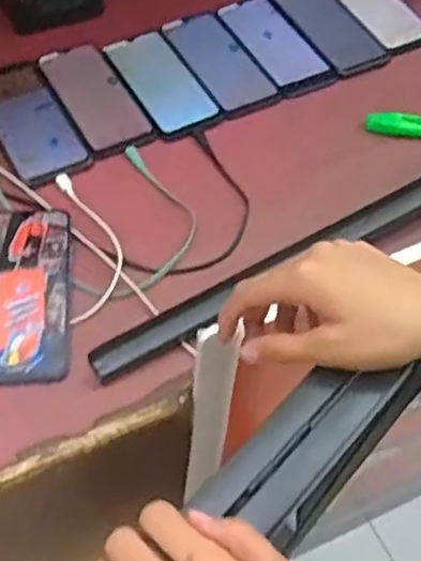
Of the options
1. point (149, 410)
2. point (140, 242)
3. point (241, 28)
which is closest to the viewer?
point (149, 410)

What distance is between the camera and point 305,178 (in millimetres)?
757

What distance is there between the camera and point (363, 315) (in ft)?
1.26

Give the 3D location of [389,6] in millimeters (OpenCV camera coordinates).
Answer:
(229, -352, 919)

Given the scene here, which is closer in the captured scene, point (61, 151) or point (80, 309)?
point (80, 309)

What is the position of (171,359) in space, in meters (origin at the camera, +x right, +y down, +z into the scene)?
(-0.033, 0.066, 0.615)

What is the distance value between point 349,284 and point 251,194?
356 millimetres

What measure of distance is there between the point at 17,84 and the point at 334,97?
356mm

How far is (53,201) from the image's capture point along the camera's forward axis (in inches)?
27.53

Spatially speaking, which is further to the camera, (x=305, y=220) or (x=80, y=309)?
(x=305, y=220)

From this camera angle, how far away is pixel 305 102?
0.81 meters

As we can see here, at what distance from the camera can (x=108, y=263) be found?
0.66 metres

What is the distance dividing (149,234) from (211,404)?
18.1 centimetres

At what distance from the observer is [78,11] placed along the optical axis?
2.754 feet

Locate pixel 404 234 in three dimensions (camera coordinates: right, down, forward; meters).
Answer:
(0.186, -0.044, 0.700)

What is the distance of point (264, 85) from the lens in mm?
814

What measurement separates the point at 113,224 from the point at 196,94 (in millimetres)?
202

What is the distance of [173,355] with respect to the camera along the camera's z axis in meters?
0.62

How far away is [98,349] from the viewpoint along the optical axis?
0.61 meters

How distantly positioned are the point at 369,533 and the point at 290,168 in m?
0.85

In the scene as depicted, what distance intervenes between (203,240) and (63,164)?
0.17 m

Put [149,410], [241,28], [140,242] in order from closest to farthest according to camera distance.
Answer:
1. [149,410]
2. [140,242]
3. [241,28]

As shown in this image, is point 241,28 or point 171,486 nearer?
point 171,486
